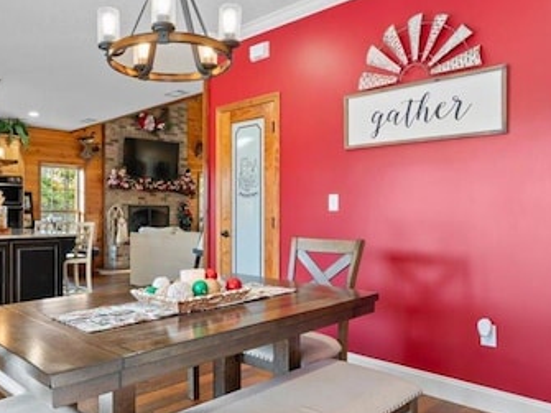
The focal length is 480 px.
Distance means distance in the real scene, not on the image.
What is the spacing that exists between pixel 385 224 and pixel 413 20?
131 cm

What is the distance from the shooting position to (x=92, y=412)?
1.83 metres

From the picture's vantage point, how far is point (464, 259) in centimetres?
313

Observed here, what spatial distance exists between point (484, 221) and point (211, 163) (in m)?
2.33

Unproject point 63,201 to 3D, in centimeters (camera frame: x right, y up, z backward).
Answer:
(-396, 9, -849)

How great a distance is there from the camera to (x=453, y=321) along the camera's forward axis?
3174 millimetres

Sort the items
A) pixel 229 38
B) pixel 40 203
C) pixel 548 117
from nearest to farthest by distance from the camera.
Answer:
pixel 229 38 < pixel 548 117 < pixel 40 203

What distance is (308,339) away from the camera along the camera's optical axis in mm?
2567

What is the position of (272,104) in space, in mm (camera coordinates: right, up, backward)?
(-55, 835, -4052)

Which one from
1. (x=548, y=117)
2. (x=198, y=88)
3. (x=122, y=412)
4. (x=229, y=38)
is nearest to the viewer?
(x=122, y=412)

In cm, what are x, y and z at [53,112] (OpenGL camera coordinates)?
(-346, 146, -708)

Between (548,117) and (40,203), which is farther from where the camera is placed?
(40,203)

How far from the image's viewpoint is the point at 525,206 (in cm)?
293

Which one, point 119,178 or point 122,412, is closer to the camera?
point 122,412

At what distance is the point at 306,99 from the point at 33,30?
8.01 ft

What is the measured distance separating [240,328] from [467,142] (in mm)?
2088

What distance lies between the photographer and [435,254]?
325 centimetres

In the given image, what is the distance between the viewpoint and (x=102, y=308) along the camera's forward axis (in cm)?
183

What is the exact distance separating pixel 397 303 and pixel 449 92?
4.49 ft

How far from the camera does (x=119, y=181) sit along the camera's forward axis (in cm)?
882

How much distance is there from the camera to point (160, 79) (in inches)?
93.6

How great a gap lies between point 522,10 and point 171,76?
6.46 ft
